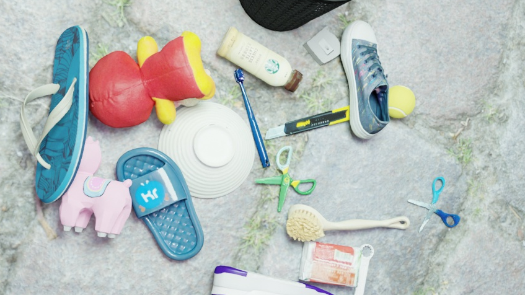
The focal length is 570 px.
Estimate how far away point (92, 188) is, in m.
0.895
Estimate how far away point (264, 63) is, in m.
1.022
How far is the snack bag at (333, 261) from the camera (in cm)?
108.2
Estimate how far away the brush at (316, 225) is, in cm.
109.2
